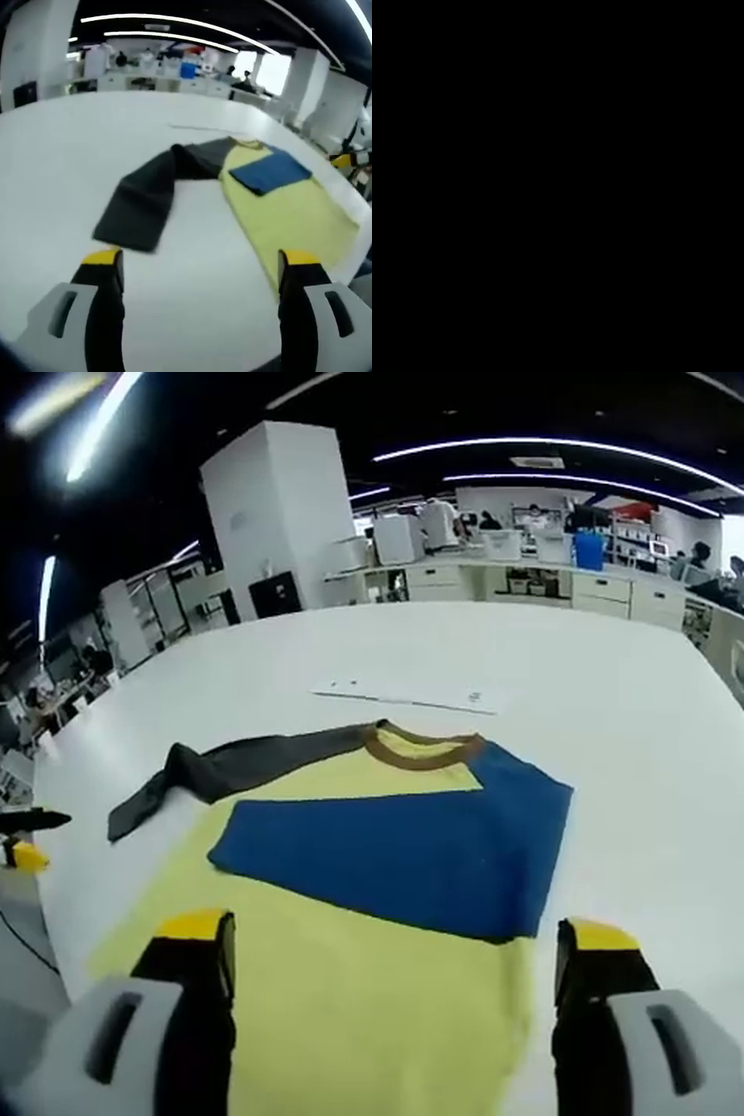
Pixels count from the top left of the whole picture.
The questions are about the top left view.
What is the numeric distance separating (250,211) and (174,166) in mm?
148

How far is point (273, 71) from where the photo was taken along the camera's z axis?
3839 mm

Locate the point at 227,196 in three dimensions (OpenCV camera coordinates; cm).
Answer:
(7.2, 1.8, 28.0)

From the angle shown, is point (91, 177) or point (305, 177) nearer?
point (91, 177)

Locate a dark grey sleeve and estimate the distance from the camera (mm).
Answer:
(146, 194), 246 mm

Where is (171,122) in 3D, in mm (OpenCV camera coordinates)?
(-53, -211, 525)

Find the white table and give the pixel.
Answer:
(38, 171)

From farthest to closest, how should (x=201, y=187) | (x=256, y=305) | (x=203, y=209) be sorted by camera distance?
(x=201, y=187), (x=203, y=209), (x=256, y=305)

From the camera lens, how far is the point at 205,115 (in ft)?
2.124

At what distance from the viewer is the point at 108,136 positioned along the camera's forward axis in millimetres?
402

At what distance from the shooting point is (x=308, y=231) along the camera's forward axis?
0.775ft

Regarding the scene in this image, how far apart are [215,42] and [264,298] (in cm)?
705.0

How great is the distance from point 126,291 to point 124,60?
609.5 cm

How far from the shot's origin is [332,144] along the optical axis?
4.911ft

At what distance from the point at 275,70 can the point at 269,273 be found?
5931 mm

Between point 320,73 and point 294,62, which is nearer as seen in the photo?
point 320,73

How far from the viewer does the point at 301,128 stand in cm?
289.9

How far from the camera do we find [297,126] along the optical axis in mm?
2945

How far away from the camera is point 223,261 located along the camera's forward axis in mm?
187
